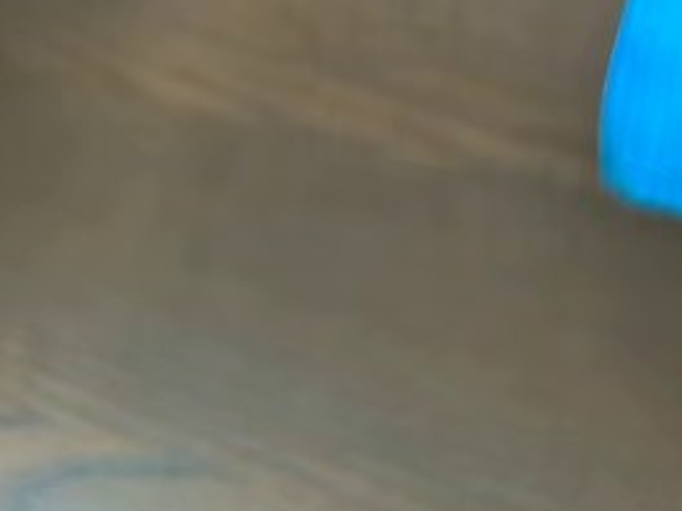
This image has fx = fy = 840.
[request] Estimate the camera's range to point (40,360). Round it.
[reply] 16 in
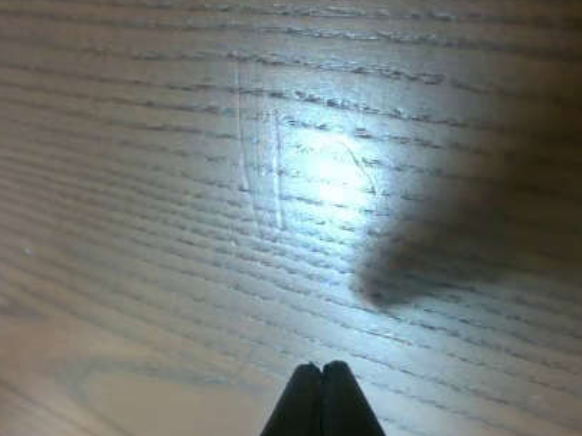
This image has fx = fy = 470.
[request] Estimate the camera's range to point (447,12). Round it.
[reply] 3 in
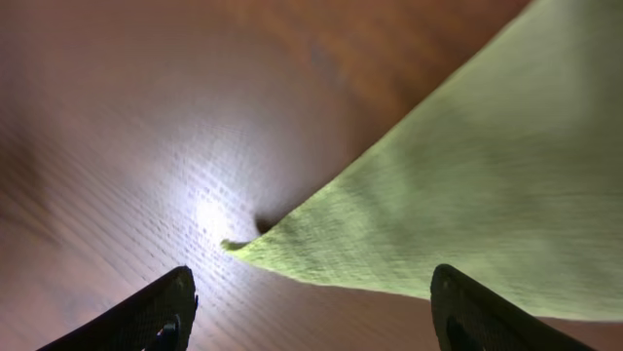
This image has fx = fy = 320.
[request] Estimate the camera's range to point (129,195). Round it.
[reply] 8 in
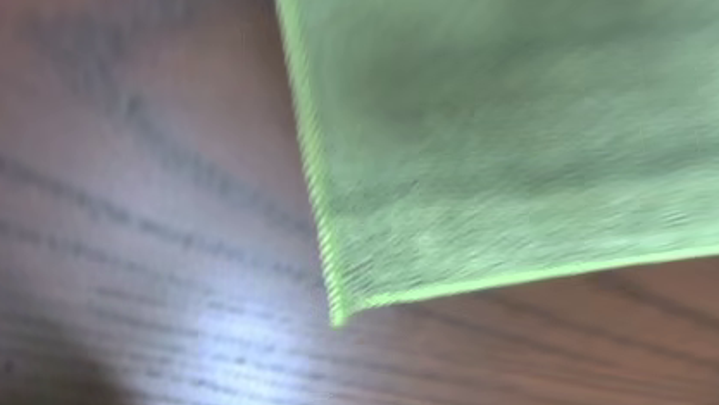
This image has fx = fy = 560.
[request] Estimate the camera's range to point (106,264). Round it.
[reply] 7 in
